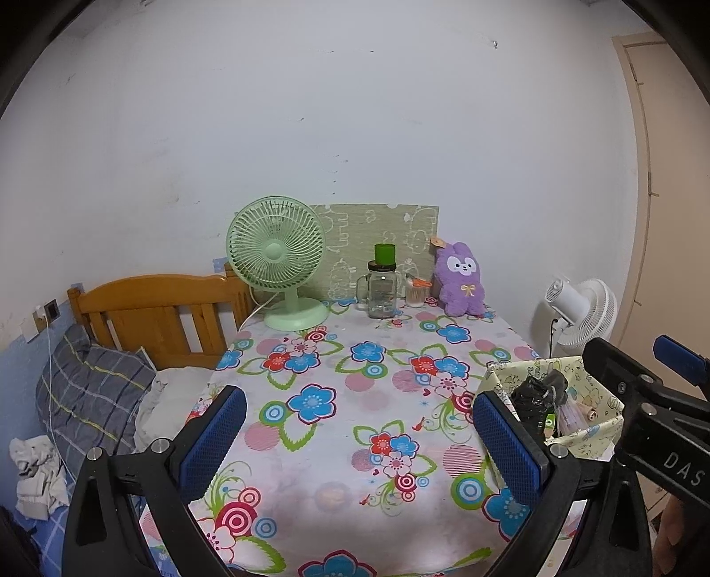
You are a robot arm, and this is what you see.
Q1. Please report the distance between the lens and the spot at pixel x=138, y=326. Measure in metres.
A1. 0.778 m.

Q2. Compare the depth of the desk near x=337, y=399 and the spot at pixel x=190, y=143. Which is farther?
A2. The spot at pixel x=190, y=143.

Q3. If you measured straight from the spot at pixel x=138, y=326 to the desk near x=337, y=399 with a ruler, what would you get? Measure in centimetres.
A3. 85.9 cm.

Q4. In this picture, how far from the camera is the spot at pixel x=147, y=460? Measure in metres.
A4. 0.056 m.

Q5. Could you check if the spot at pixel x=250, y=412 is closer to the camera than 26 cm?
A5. No.

